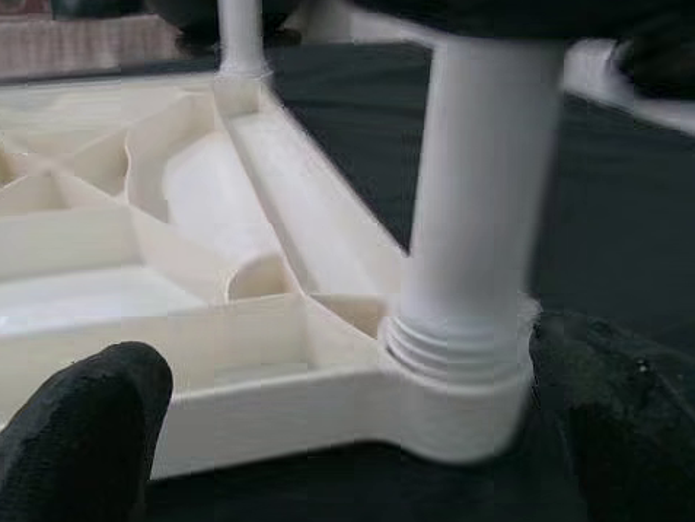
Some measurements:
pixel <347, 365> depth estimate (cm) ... 19.7
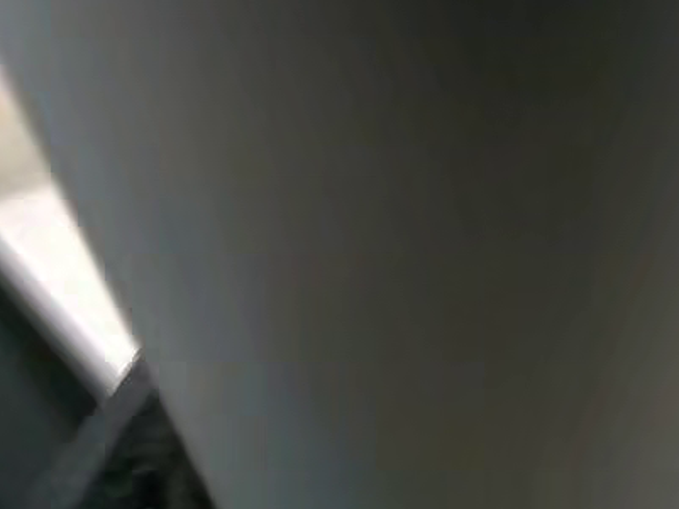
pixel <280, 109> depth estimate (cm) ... 4.5
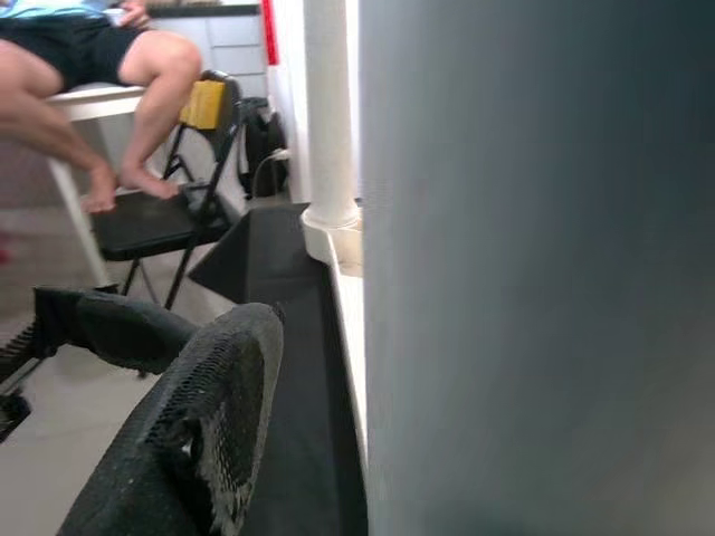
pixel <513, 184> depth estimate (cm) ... 6.7
